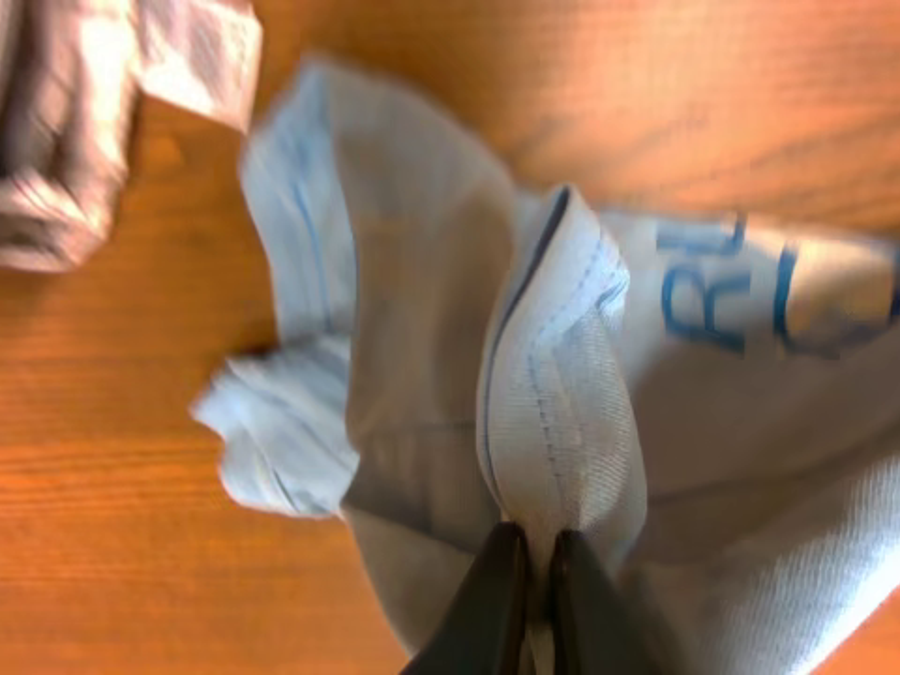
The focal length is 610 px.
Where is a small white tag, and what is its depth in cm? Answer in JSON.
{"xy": [199, 34], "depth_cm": 19.6}
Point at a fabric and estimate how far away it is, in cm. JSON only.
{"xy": [724, 390], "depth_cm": 24.5}
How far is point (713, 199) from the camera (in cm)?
22.2
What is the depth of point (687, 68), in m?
0.205
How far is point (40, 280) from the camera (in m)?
0.232
